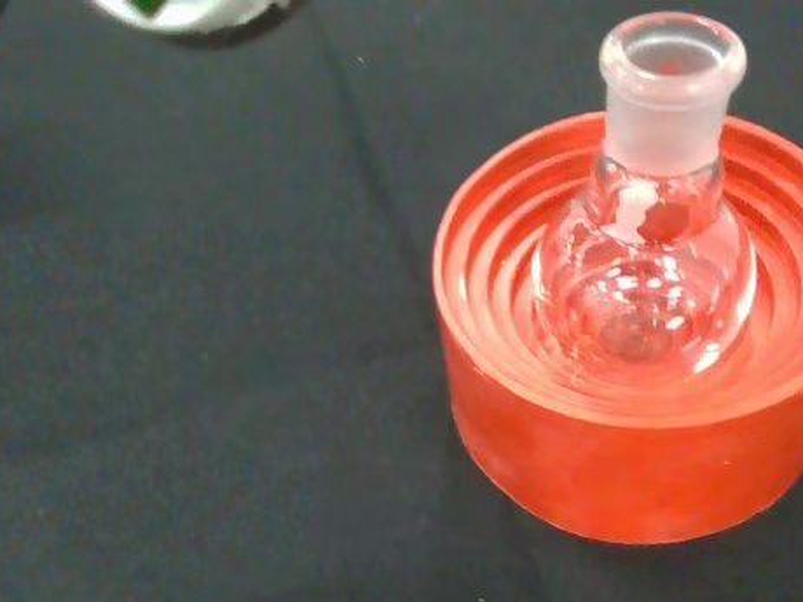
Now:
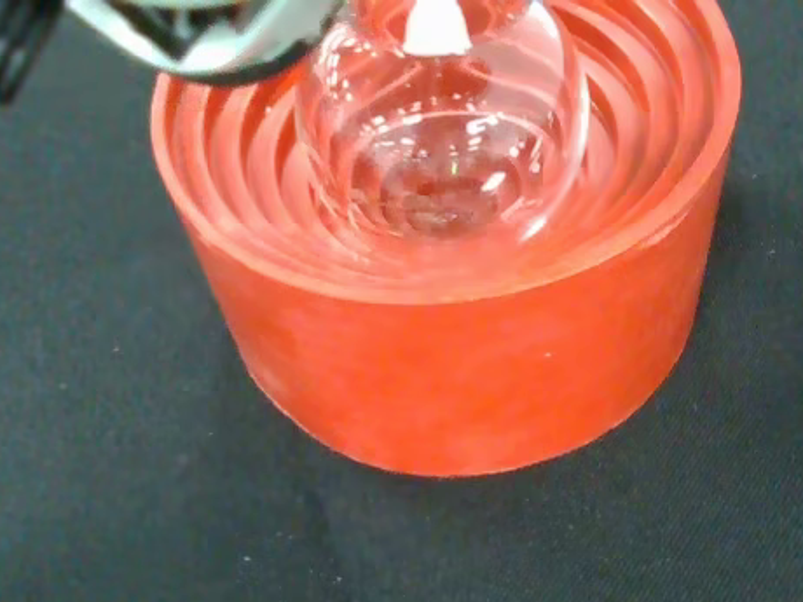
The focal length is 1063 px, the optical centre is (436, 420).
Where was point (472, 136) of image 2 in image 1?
[670, 299]
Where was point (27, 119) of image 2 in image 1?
[280, 241]
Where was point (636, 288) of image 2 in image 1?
[794, 417]
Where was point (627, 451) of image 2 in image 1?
[770, 531]
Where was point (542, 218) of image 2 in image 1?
[714, 354]
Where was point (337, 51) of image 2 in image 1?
[573, 232]
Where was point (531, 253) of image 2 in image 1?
[710, 384]
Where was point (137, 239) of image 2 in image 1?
[375, 344]
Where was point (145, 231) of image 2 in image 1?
[382, 338]
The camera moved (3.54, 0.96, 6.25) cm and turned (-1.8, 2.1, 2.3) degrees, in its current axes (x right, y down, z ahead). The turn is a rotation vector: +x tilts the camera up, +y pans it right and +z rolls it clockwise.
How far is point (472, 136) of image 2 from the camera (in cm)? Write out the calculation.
Match in image 1: (670, 299)
Lens distortion: small
With the camera's turn undone = (670, 299) rotated by (1.8, -2.1, -2.3) degrees = (625, 258)
Shift in x = 625 - 472 = 153 px
Pixels from centre = 625 - 436 = 189 px
Depth = (focal length × move right - pixels from centre × move ahead) / shift = (1063 × 3.54 - 189 × 6.25) / 153 = (3763.02 - 1181.25) / 153 = 2581.77 / 153 = 16.9 cm
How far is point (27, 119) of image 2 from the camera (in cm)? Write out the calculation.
Match in image 1: (280, 241)
Lens distortion: small
With the camera's turn undone = (280, 241) rotated by (1.8, -2.1, -2.3) degrees = (231, 213)
Shift in x = 231 - 27 = 204 px
Pixels from centre = 231 - 436 = -205 px
Depth = (focal length × move right - pixels from centre × move ahead) / shift = (1063 × 3.54 - (-205) × 6.25) / 204 = (3763.02 - (-1281.25)) / 204 = 5044.27 / 204 = 24.7 cm
